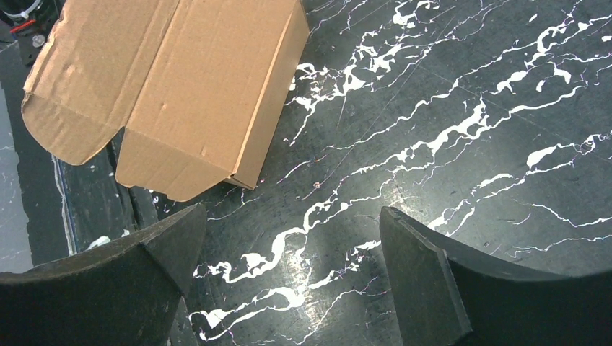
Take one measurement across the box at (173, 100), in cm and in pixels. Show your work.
True size ≈ 20.1 cm
Edges: (24, 100), (284, 100)
Size in the image = 284 - 24 = 260 px
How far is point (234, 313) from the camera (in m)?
0.282
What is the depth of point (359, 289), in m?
0.264
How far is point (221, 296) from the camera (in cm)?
28.8
